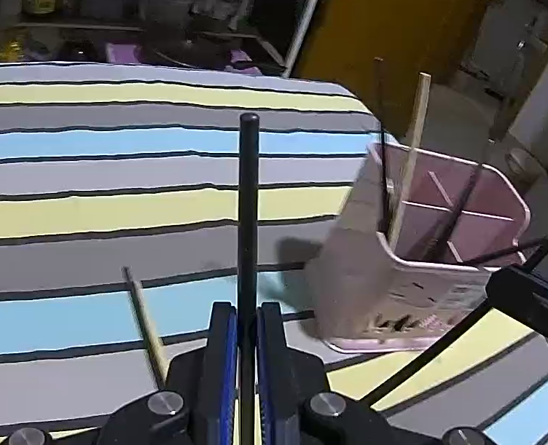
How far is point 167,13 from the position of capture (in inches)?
55.86

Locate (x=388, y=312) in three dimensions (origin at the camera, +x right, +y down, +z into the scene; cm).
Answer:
(8.8, 6.9, 33.0)

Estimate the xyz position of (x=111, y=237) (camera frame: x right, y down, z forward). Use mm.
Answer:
(-136, 13, 357)

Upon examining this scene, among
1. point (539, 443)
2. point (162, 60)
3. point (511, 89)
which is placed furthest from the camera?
point (511, 89)

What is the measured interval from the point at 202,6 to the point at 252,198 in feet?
5.244

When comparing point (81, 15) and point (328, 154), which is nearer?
point (328, 154)

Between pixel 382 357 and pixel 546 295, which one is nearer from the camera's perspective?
pixel 546 295

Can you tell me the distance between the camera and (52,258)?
322 mm

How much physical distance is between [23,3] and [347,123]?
119.7cm

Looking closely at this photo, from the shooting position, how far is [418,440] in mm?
74

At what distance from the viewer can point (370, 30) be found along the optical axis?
162.7 cm

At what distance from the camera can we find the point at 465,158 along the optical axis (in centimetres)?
242.7

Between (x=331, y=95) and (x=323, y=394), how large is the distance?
66.3 centimetres

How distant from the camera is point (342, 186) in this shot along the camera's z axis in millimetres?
520

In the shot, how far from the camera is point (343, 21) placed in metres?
1.535

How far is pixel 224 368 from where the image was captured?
0.302ft

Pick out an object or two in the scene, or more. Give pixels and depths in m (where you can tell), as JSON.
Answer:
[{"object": "wooden chopstick", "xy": [149, 339], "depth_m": 0.305}, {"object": "black chopstick", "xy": [249, 215]}]

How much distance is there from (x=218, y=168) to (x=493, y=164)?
8.283 ft
